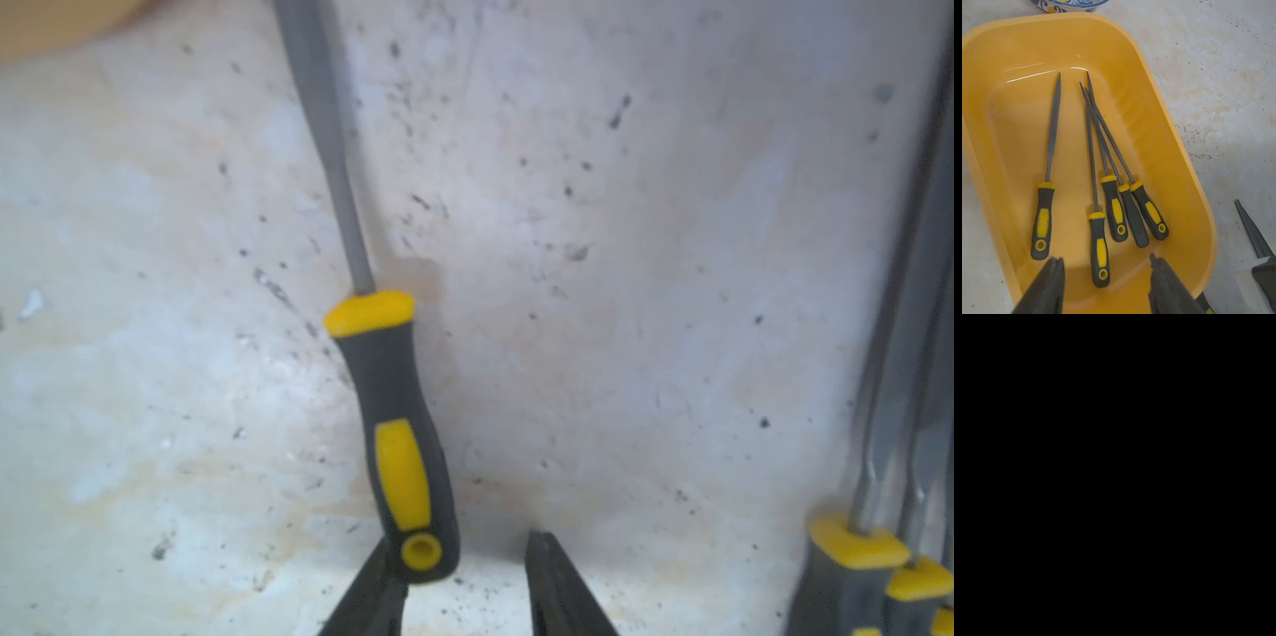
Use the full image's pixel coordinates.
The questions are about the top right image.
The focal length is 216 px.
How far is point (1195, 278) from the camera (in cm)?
17.1
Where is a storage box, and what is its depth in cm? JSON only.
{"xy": [978, 111], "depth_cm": 19.5}
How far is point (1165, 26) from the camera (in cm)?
32.8
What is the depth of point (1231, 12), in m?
0.397
